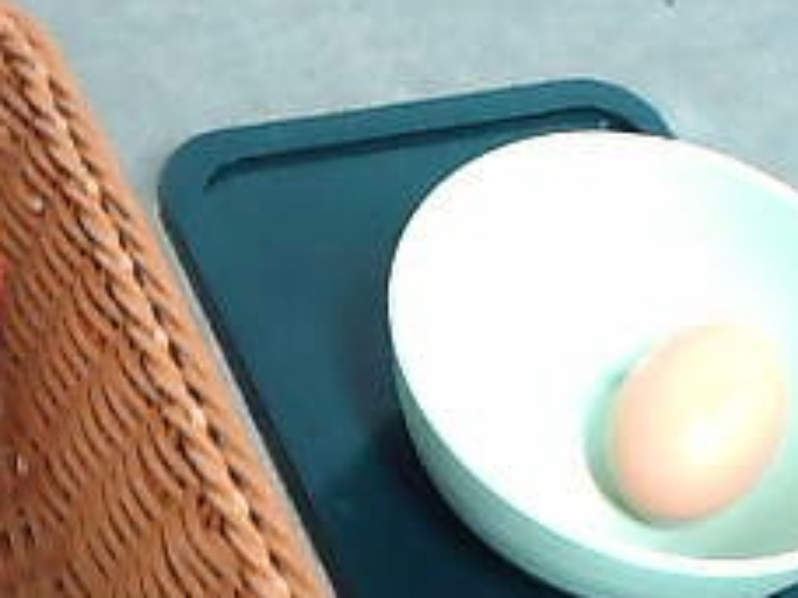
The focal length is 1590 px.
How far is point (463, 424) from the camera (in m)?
0.418
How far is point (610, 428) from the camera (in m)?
0.425
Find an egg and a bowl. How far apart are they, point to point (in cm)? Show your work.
Egg: at (698, 414), depth ≈ 41.2 cm
Bowl: at (565, 250), depth ≈ 43.4 cm
Gap in the image plane ≈ 5.8 cm
Depth gap = 43.4 - 41.2 = 2.2 cm
Distance = √(gap in the image plane² + depth gap²) = √(5.8² + 2.2²) = 6.2 cm
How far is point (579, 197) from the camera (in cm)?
42.8
